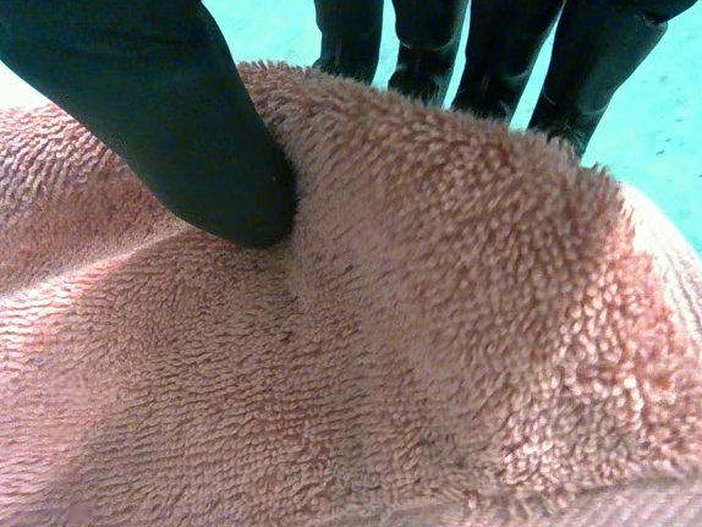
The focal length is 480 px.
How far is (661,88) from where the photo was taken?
55.3 centimetres

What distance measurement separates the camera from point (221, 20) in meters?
0.763

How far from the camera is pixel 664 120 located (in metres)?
0.555

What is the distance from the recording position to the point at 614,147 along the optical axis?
22.75 inches

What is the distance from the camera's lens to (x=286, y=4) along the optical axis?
71.8 centimetres

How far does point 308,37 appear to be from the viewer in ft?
2.334
